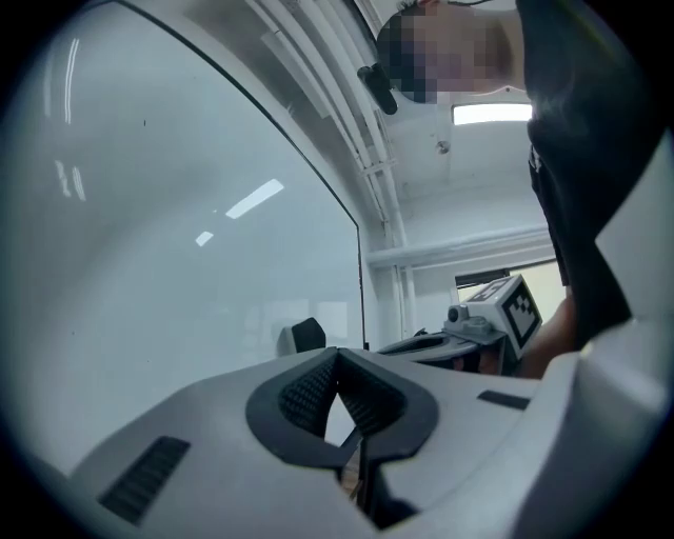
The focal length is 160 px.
Query: Measured from the camera, is the spot at x=358, y=341 farther than the eraser seen at x=302, y=337? (yes/no)
Result: yes
Query: Estimate how far from the lens the spot at x=280, y=310 is. Use a full sentence.
Result: The camera's distance to the spot at x=280, y=310 comes out to 284 mm.
Query: depth of the spot at x=388, y=218
Use a full sentence.
Result: From where the picture was taken, the spot at x=388, y=218 is about 2353 mm away.
Query: What distance is the spot at x=223, y=270 from the camera at? Use a full sentence.
Result: The camera is separated from the spot at x=223, y=270 by 198 mm.
Query: Which is further into the scene, the spot at x=265, y=157 or the spot at x=245, y=228? Use a full sentence.
Result: Of the two, the spot at x=265, y=157 and the spot at x=245, y=228, the farther is the spot at x=265, y=157.
Query: Could you check if the spot at x=257, y=139 is closer to the camera than 100 mm? (yes/no)
Result: no
